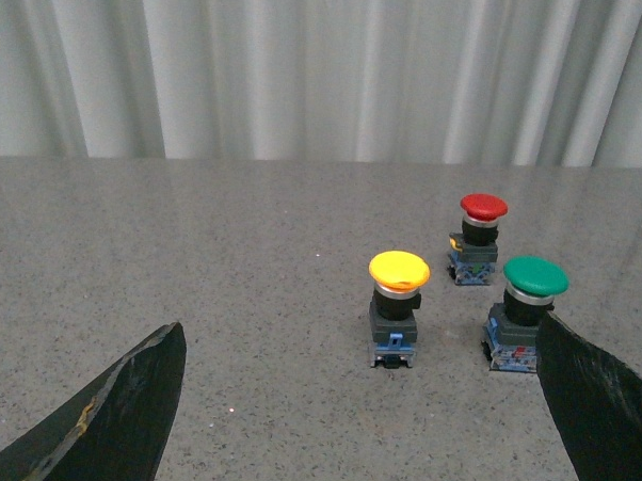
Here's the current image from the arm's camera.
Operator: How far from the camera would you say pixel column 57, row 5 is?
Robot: 22.2 inches
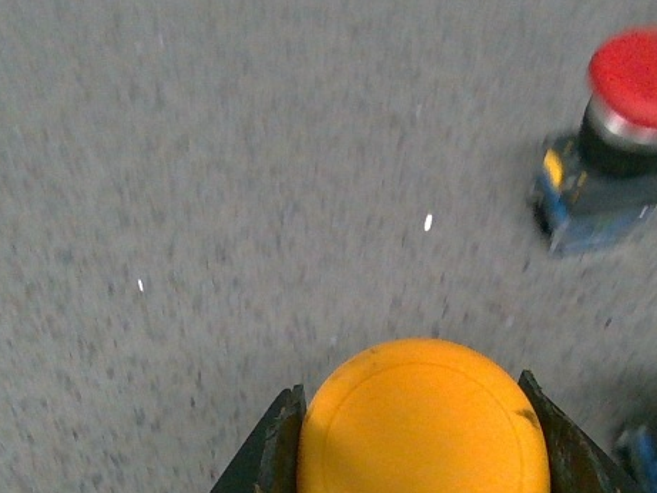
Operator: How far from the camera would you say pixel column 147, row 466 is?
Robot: 7.1 inches
